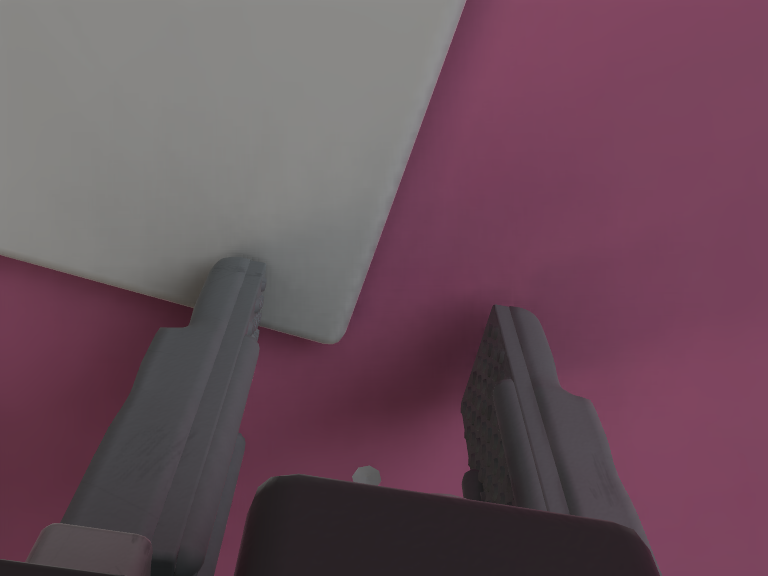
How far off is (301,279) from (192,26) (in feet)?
0.173

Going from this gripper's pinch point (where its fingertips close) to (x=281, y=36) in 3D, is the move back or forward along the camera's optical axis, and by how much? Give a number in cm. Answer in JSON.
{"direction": "back", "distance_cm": 3.2}

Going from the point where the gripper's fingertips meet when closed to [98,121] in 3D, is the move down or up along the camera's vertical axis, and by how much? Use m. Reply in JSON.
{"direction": "up", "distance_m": 0.041}

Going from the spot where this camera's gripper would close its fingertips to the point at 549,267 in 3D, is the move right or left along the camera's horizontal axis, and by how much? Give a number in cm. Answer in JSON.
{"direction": "right", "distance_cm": 3.9}

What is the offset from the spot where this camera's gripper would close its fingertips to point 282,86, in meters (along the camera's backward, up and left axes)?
(0.027, 0.047, 0.015)

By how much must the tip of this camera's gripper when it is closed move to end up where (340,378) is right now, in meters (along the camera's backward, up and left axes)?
(-0.015, -0.011, 0.007)

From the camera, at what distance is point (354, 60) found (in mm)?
128

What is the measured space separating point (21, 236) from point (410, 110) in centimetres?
8.2

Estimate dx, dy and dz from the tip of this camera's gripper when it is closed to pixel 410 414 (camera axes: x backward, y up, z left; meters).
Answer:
(-0.020, -0.020, -0.010)

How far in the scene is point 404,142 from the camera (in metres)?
0.136

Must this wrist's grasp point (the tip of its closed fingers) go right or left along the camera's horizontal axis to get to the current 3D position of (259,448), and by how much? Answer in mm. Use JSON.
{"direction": "left", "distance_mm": 28}

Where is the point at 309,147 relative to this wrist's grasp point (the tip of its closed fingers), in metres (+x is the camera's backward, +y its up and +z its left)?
(0.022, 0.037, 0.011)

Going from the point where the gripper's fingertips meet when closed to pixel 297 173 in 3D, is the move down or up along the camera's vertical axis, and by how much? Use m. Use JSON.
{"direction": "up", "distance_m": 0.033}

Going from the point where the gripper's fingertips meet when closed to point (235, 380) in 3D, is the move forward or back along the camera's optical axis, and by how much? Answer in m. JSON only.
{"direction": "back", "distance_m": 0.044}

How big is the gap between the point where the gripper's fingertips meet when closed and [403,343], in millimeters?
13

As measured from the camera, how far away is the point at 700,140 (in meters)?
0.143

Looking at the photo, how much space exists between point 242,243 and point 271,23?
0.043 meters

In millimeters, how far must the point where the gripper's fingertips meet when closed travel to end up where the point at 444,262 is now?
23

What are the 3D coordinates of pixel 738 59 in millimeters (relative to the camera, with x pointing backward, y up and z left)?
(-135, 43, -66)

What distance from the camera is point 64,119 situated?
134mm
